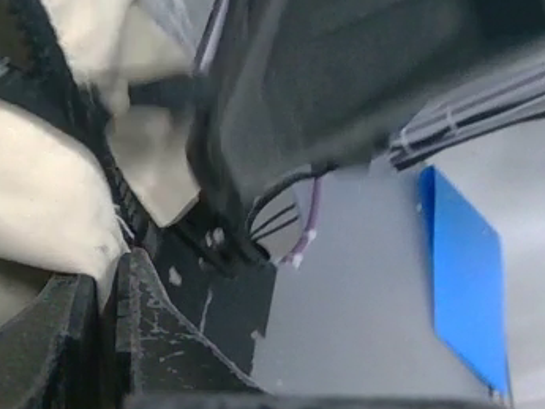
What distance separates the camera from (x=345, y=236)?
2.112 feet

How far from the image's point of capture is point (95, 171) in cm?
13.1

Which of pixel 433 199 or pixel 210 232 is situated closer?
pixel 210 232

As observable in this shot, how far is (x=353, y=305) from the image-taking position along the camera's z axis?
60.8 centimetres

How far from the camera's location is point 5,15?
127mm

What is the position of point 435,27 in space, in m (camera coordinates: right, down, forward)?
(0.033, -0.037, 0.148)

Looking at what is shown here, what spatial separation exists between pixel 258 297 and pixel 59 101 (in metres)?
0.371

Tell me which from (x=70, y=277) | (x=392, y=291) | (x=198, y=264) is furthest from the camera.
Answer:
(x=392, y=291)

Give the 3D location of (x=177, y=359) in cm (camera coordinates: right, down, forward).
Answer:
(-1.2, 2.0, 8.7)

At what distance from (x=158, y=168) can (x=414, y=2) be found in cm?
6.4

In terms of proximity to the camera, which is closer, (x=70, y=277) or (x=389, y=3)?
(x=70, y=277)

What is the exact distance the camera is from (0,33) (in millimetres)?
128

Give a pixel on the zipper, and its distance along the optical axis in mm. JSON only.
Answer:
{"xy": [46, 35], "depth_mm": 126}

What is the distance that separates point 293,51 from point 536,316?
4.444 feet

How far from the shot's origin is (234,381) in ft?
0.260

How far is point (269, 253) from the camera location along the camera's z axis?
1.688ft

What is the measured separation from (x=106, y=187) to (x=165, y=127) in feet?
0.084

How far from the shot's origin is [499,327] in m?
0.863
